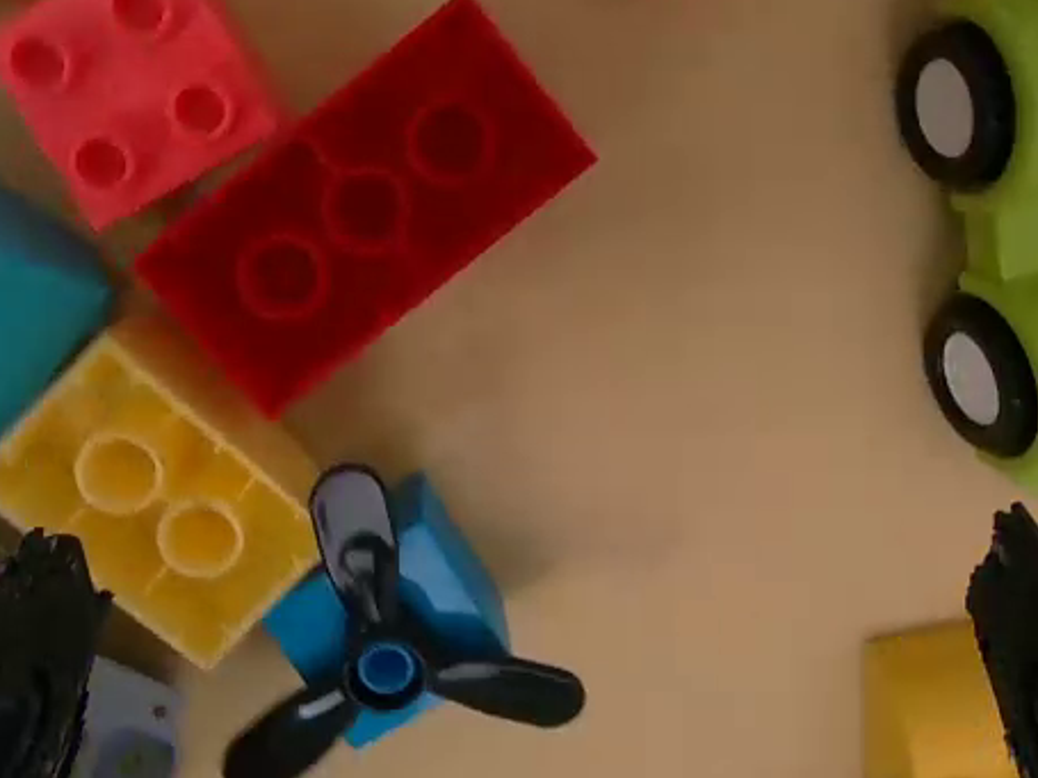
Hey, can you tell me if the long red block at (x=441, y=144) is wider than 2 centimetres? Yes
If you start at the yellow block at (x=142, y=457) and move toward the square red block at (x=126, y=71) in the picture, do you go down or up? up
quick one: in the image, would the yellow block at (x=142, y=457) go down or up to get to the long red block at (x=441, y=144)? up
